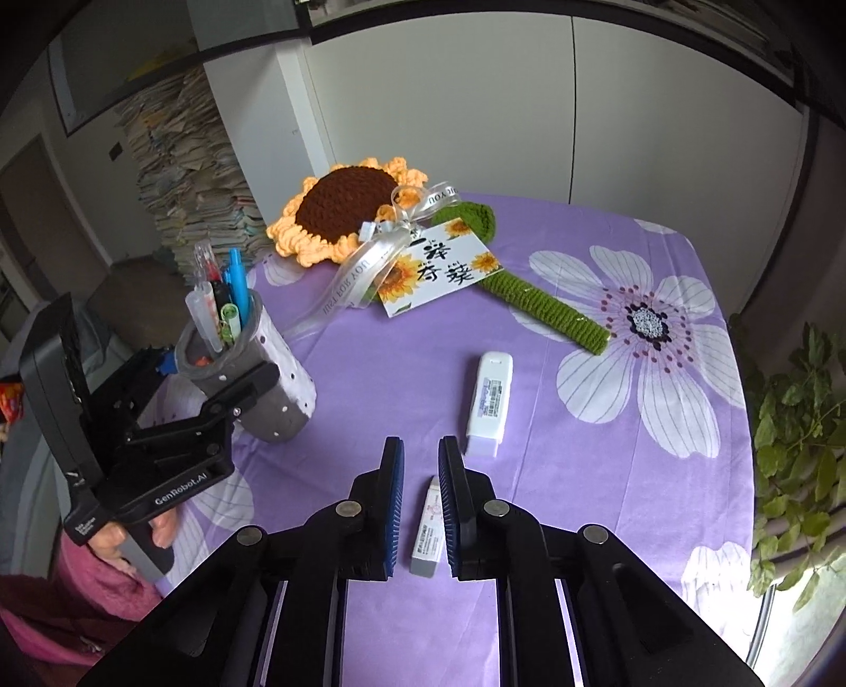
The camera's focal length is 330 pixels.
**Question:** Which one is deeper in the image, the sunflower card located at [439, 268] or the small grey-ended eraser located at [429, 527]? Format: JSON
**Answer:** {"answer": "sunflower card"}

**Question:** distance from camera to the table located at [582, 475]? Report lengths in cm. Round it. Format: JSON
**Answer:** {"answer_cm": 19}

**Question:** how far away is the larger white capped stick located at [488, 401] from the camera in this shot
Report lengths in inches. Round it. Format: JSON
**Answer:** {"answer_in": 8}

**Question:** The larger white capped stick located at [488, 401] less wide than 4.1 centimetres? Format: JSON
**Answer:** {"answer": true}

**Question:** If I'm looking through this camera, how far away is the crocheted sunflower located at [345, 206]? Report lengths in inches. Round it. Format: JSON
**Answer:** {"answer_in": 13}

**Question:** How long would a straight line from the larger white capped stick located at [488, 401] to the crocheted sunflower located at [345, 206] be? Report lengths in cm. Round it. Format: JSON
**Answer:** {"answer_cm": 26}

